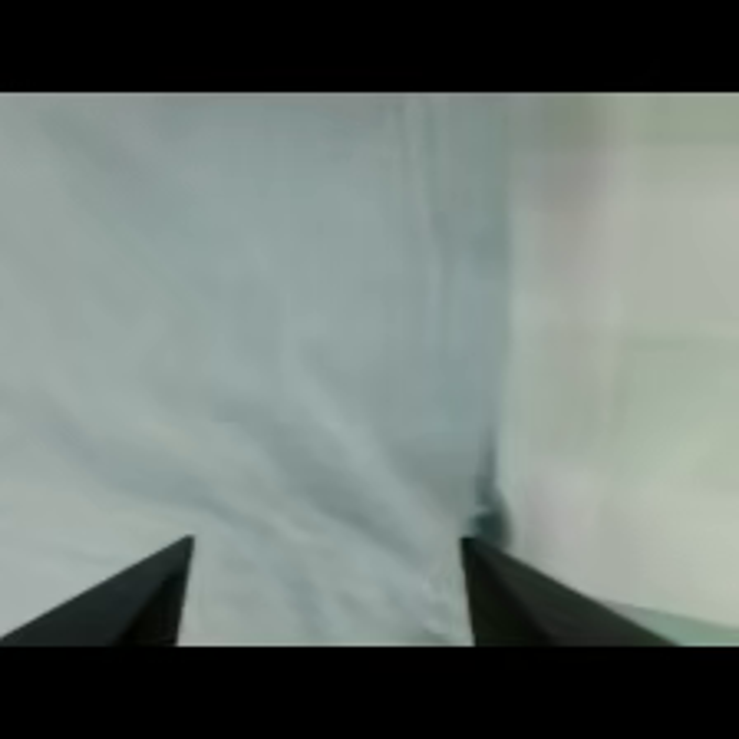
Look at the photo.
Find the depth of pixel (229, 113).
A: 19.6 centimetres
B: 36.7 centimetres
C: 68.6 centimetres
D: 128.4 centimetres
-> A: 19.6 centimetres
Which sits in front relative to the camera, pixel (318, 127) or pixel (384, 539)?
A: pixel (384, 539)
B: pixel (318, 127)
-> B: pixel (318, 127)
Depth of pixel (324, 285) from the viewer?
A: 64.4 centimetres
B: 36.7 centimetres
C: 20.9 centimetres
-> C: 20.9 centimetres
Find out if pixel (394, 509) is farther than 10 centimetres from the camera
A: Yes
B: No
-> A: Yes
